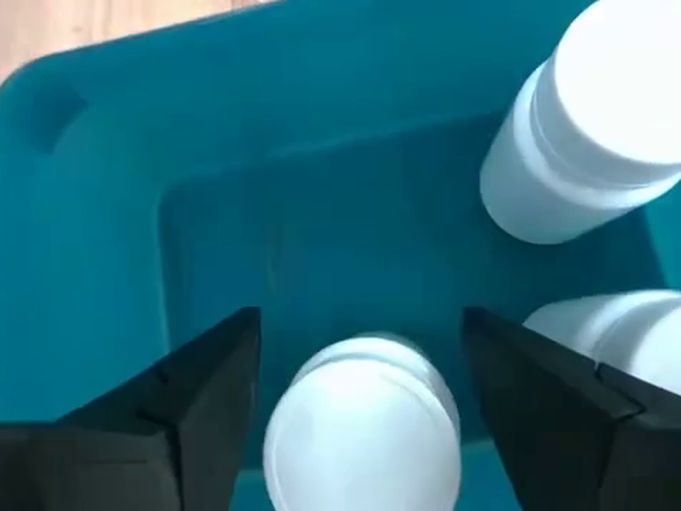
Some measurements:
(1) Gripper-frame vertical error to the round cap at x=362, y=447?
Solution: The gripper's vertical error to the round cap at x=362, y=447, expressed in its own frame, is 0.8 cm down.
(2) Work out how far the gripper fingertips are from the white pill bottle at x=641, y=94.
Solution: The white pill bottle at x=641, y=94 sits 7.1 cm from the gripper's fingertips.
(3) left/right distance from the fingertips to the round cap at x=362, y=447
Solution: Lining my fingers up with the round cap at x=362, y=447 takes a sideways move of 0.5 cm left.
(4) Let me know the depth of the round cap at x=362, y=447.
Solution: From the lens, the round cap at x=362, y=447 is about 8.5 cm away.
